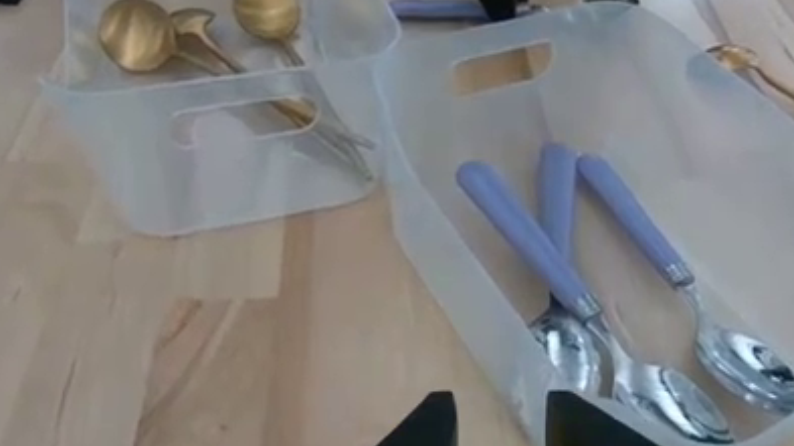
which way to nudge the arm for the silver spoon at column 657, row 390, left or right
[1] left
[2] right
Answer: 2
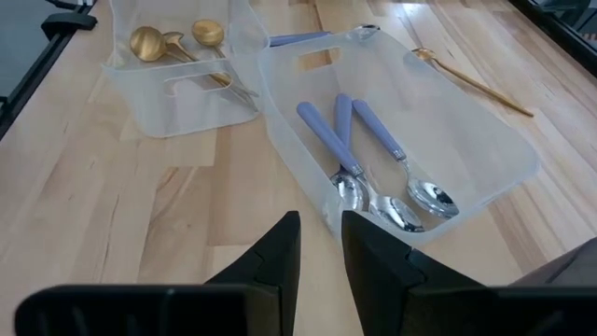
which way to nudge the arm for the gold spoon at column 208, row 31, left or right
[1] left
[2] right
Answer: 1
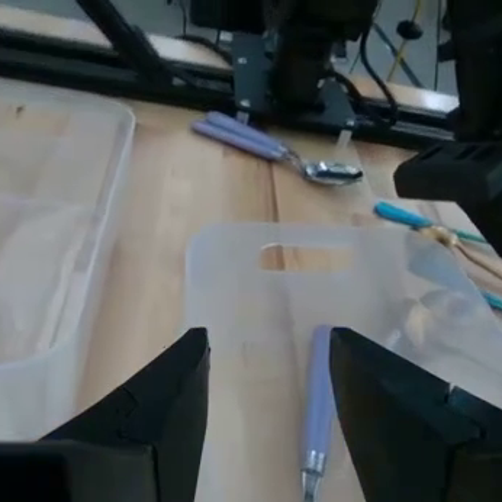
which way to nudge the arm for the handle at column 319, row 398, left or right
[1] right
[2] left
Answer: 1
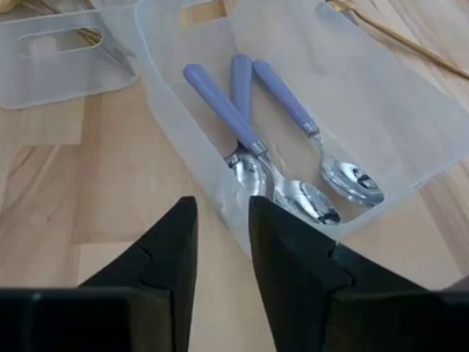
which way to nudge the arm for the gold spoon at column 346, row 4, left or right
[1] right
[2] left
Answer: 1
